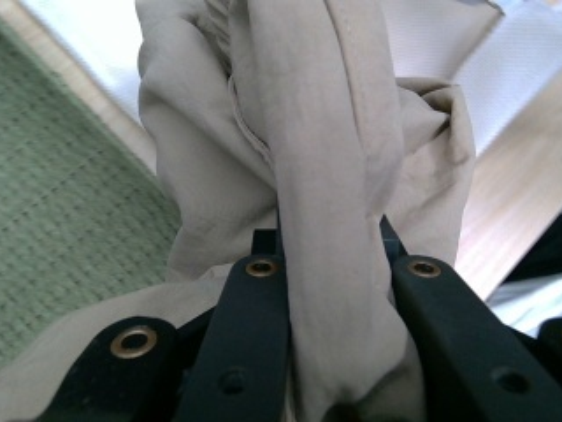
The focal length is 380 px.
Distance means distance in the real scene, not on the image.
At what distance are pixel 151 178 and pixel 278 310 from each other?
31.2 centimetres

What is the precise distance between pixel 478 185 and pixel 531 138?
8.5cm

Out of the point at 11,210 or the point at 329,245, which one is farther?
the point at 11,210

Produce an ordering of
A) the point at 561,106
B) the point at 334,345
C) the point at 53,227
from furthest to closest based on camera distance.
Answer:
the point at 561,106, the point at 53,227, the point at 334,345

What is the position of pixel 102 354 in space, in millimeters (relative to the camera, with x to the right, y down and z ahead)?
(-28, 23, 61)

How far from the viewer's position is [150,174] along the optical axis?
355 millimetres

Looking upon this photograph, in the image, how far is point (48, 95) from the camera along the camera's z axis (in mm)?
366

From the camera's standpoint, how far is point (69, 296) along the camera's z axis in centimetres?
33.1

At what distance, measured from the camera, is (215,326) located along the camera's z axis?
65 millimetres

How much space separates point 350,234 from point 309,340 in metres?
0.020

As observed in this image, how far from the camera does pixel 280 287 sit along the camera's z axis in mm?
76

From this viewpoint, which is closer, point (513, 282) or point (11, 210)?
point (11, 210)

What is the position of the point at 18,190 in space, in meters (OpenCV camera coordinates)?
(-0.234, -0.018, 0.346)

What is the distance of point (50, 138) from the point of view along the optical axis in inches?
14.10

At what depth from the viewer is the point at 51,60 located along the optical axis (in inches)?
14.61

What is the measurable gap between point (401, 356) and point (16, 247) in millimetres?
369

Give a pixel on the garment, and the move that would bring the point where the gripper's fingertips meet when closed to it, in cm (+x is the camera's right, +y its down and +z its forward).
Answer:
(336, 176), offset (-0.4, -0.8, -3.9)

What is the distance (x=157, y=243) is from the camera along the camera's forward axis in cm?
34.5
